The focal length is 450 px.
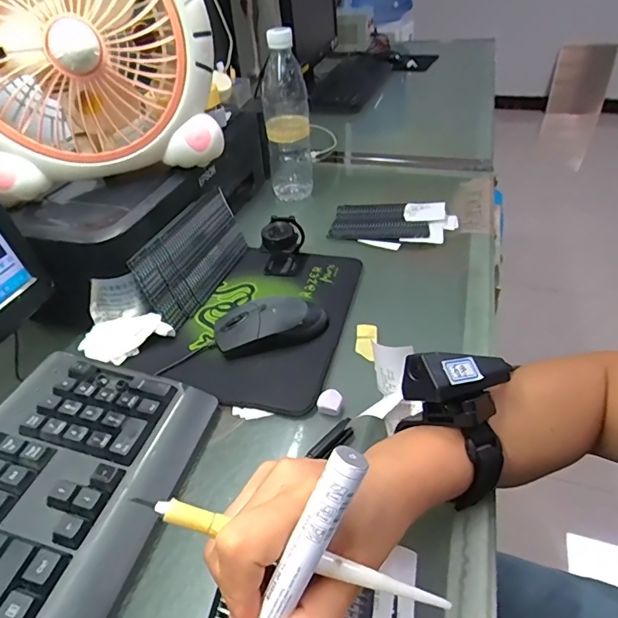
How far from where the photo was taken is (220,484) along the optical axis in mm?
344

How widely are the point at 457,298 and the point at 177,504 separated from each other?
399 mm

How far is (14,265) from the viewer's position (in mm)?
397

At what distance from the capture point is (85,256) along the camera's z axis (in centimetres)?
41.5

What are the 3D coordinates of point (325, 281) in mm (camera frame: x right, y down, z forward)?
(19, -33, 538)

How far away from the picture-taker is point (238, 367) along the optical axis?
43.0 cm

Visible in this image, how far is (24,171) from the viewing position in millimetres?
419

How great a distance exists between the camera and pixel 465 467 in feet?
0.89

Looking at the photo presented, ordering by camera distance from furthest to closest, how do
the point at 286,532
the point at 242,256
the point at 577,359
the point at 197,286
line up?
the point at 242,256
the point at 197,286
the point at 577,359
the point at 286,532

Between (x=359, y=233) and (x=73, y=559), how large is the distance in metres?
0.47

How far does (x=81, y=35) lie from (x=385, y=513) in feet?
1.41

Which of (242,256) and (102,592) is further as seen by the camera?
(242,256)

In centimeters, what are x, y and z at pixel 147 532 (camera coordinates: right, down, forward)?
(-11.2, 15.5, 31.0)

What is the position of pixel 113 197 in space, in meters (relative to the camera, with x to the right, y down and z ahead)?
(-0.200, -0.114, 0.460)

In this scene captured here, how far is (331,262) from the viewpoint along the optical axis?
569 mm

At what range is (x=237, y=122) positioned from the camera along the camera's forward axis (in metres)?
0.68

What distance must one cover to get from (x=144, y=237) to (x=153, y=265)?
1.15 inches

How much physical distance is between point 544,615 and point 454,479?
322mm

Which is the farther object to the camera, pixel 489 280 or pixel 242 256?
pixel 242 256

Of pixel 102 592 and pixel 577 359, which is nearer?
pixel 102 592

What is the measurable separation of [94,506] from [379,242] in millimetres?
441

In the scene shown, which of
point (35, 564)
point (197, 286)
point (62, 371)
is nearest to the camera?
point (35, 564)

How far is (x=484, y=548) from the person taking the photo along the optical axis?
0.30 m
